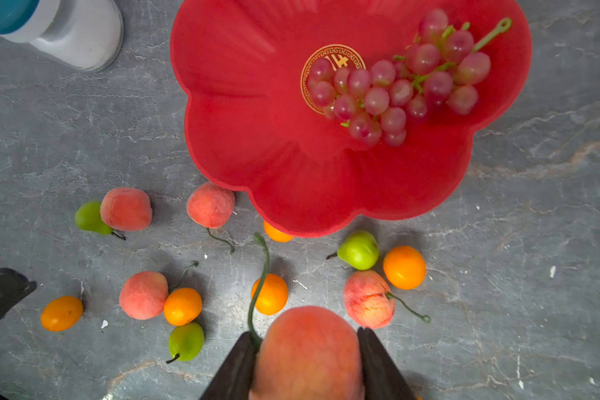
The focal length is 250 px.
Left or right of the gripper: the fruit bowl at 251,143?
Answer:
left
The white mug at 72,33 sits on which side of the fingers, left or right?
Answer:
left
Project the fingertip-to-fruit bowl at 251,143 vector onto the approach axis: how long is it? [m]
Answer:
about 0.161m
